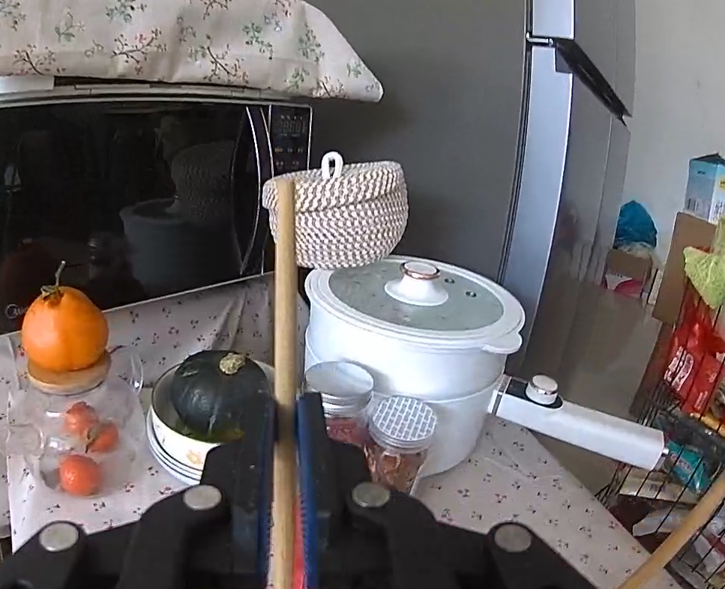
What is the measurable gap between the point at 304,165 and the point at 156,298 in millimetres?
274

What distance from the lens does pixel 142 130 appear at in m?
0.43

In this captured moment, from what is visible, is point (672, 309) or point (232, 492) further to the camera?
point (672, 309)

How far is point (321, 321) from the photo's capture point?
440mm

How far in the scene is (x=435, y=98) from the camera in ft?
2.21

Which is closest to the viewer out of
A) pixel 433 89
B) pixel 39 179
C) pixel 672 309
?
pixel 39 179

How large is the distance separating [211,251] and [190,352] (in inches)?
6.24

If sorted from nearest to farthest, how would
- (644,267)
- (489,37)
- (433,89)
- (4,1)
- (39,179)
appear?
(4,1) < (39,179) < (489,37) < (433,89) < (644,267)

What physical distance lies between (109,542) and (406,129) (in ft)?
2.43

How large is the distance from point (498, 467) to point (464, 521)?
10.1 cm

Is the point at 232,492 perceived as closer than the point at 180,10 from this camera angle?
Yes

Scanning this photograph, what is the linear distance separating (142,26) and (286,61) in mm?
194

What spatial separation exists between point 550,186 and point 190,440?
54.8 centimetres

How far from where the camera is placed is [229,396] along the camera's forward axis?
0.41m

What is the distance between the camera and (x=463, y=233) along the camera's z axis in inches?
27.67

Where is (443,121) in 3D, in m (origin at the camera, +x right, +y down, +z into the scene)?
(0.133, -0.266, 0.679)

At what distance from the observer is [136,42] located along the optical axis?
14.57 inches

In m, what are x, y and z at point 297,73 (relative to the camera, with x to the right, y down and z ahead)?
(-0.074, -0.280, 0.532)

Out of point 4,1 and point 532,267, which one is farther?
point 532,267

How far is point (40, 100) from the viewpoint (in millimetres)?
331

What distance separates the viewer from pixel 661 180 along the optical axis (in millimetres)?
2130

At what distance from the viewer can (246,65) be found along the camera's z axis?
47.8cm

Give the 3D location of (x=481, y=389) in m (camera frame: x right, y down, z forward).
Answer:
(0.117, 0.090, 0.431)
